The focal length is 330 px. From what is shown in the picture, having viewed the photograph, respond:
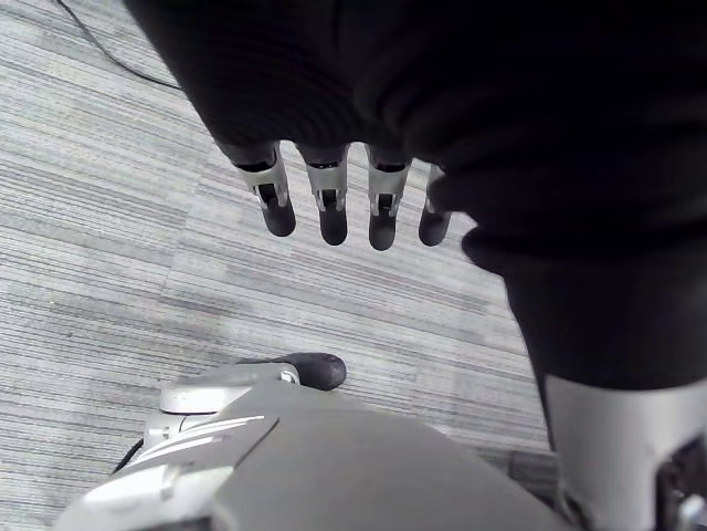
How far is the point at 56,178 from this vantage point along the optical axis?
0.486 meters

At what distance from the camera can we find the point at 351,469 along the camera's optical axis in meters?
0.085

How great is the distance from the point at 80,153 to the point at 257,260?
1.022ft

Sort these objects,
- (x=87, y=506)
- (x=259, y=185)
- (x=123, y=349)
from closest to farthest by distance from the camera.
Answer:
(x=87, y=506) < (x=259, y=185) < (x=123, y=349)

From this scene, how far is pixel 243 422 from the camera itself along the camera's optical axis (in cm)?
13.8

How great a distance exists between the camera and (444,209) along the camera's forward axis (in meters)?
0.087

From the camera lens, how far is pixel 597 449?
6.4cm

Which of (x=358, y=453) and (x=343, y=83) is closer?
(x=343, y=83)

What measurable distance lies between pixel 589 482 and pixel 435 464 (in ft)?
0.119

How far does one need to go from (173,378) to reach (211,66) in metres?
0.527

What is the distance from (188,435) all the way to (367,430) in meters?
0.074

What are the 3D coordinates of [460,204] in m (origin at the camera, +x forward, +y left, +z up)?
(0.072, -0.020, 0.016)

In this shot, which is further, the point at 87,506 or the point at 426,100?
the point at 87,506

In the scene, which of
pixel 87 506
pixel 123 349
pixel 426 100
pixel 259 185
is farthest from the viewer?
pixel 123 349

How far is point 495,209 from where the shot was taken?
6.4 centimetres

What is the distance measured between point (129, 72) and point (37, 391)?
51.5 centimetres

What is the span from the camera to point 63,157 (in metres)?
0.494

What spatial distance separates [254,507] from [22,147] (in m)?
0.683

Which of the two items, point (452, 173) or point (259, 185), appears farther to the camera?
point (259, 185)

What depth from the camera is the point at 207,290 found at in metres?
0.526

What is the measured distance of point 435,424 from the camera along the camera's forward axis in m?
0.603

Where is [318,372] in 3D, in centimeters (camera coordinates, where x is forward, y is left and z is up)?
(51.0, 7.7, -14.0)

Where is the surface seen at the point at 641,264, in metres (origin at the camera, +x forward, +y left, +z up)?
(0.053, -0.043, 0.003)
